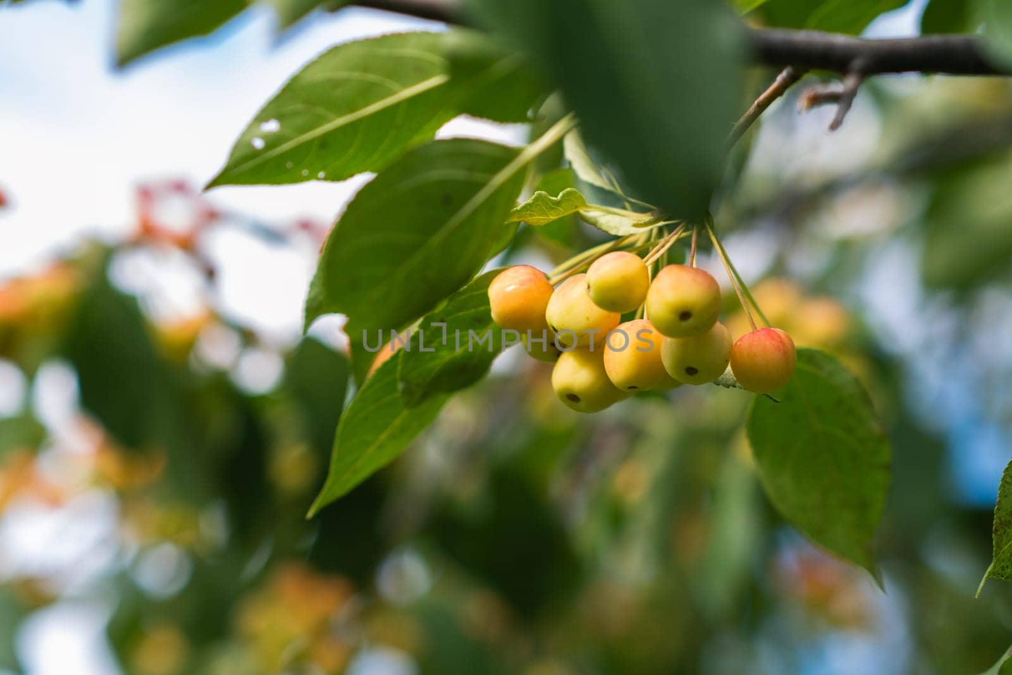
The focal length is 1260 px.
The red blushed apple located at column 763, row 359 has a width of 14mm.
The real width of the ripe crabapple located at column 637, row 359 is roughly 14mm.
The longest visible dimension of the cluster of small apples located at column 635, row 342 is 68mm.
The true width of the twig located at column 765, row 101 is 3mm.
